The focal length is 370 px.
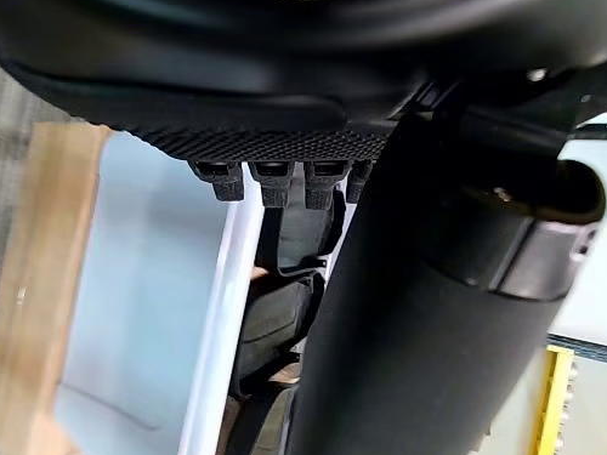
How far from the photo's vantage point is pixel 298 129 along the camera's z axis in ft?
0.213

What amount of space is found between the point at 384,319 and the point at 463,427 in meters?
0.026

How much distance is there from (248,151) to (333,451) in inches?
2.70

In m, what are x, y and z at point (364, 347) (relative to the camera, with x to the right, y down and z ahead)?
(0.011, 0.021, 0.064)

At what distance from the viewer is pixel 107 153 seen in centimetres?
50.7

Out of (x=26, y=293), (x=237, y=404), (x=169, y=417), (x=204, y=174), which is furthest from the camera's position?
(x=26, y=293)

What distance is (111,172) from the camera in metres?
0.496

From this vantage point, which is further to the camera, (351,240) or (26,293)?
(26,293)

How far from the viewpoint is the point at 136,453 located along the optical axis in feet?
1.316

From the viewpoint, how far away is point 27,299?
531 mm

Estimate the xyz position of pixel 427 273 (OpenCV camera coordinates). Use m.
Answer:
(0.019, 0.007, 0.056)

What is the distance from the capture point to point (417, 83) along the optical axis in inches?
2.08

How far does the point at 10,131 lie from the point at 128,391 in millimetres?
436

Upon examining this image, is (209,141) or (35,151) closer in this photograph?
(209,141)

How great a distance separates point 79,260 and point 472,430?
1.813 ft

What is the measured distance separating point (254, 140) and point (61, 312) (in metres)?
0.539

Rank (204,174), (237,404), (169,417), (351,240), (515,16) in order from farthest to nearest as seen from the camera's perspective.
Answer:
1. (237,404)
2. (169,417)
3. (204,174)
4. (351,240)
5. (515,16)

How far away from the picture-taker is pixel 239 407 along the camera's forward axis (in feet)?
1.480

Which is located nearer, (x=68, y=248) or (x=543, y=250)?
(x=543, y=250)

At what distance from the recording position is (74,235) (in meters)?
0.508

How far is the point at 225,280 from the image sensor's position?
13.96 inches

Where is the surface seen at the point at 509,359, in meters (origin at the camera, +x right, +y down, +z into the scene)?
(0.034, 0.022, 0.061)

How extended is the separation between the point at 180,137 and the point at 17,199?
647 mm
